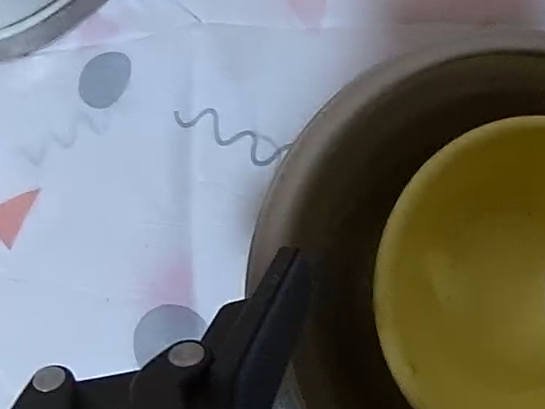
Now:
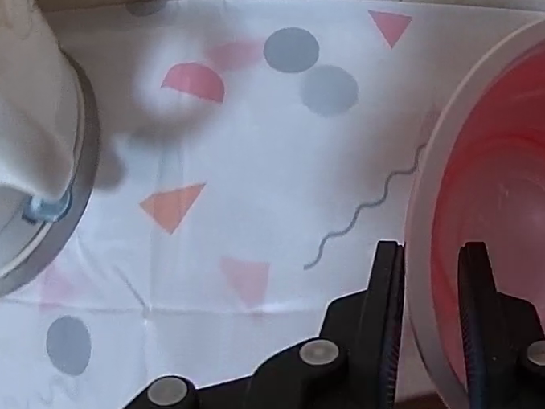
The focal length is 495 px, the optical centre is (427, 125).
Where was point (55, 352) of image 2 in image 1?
[87, 89]
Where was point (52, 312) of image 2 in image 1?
[90, 52]
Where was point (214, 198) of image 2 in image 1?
out of view
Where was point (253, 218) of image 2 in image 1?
out of view
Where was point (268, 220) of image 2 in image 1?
out of view
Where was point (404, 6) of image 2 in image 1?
out of view
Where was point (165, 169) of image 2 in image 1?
out of view
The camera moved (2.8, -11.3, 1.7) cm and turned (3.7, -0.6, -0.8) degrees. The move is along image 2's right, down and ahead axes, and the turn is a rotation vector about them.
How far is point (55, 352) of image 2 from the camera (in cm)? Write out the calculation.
Match in image 1: (87, 89)
Lens distortion: too large to triangulate
Depth by eye ≈ 16.3 cm
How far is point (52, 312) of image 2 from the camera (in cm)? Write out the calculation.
Match in image 1: (90, 52)
Lens distortion: too large to triangulate
Depth by eye ≈ 17.1 cm
